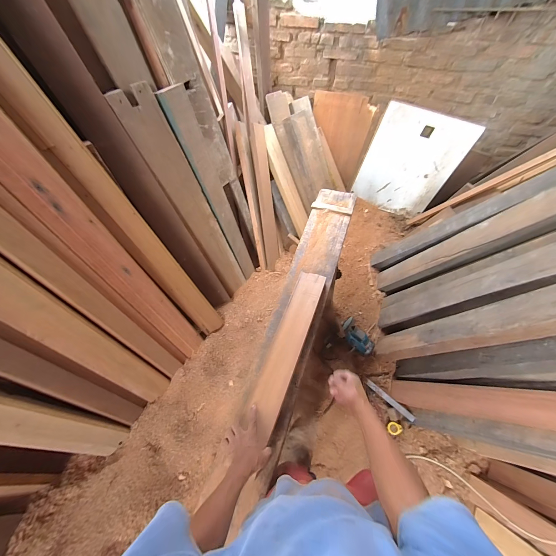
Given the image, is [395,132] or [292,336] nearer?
[292,336]

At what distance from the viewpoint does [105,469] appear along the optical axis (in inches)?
33.05

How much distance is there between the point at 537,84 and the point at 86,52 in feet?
6.264

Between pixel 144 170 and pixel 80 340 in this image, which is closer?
pixel 80 340

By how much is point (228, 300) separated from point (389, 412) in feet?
3.234

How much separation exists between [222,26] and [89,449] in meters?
2.063

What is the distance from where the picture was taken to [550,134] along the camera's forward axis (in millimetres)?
1302

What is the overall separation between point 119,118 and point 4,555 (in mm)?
1282

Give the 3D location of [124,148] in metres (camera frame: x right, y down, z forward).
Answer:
(-0.490, -0.413, 0.780)

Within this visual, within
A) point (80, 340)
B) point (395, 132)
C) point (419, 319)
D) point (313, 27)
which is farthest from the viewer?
point (395, 132)

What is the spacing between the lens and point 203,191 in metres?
1.005

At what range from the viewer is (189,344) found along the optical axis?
1089 mm

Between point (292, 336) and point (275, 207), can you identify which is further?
point (275, 207)

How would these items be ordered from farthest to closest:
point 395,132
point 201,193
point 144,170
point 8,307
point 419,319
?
point 395,132
point 419,319
point 201,193
point 144,170
point 8,307

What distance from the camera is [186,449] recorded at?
895 mm

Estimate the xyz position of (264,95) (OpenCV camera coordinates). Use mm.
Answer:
(-75, -1042, 1400)

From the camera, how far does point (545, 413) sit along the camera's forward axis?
2.798 feet

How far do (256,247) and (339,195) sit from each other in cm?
54.5

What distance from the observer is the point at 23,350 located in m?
0.627

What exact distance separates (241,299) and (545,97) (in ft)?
6.090

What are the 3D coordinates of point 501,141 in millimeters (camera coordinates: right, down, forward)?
(1343, -818, 1469)

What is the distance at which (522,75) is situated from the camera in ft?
3.917

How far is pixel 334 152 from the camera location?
5.772 feet
